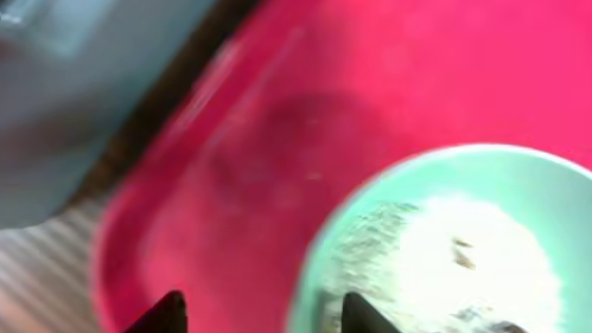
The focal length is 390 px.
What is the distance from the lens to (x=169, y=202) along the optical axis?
15.5cm

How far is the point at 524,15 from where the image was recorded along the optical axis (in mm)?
172

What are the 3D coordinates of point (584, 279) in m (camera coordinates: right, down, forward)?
(0.102, 0.040, 0.145)

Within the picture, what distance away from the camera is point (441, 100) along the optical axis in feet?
0.55

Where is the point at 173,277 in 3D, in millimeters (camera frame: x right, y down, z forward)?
(-50, 46, 155)

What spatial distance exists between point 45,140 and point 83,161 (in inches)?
1.09

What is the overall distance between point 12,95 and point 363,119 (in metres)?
0.12

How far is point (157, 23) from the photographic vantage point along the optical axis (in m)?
0.13

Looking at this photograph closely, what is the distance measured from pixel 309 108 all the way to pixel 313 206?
4.1 cm

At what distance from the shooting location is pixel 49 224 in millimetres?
152

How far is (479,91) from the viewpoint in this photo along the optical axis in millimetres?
169

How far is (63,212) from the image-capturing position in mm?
152

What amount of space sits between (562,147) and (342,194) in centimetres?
9.6

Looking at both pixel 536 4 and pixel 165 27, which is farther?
pixel 536 4

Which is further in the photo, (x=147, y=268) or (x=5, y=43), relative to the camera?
(x=147, y=268)

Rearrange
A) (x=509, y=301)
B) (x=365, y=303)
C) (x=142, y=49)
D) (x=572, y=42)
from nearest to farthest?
1. (x=365, y=303)
2. (x=142, y=49)
3. (x=509, y=301)
4. (x=572, y=42)

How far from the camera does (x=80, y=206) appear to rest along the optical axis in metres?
0.15

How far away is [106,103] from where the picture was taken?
13.4 cm

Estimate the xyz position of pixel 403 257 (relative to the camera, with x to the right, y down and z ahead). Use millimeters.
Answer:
(42, 35, 153)

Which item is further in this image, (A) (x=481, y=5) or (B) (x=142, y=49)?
(A) (x=481, y=5)

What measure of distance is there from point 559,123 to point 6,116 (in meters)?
0.20

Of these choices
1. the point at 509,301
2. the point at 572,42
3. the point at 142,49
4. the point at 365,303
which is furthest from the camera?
the point at 572,42

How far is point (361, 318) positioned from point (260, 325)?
90 mm
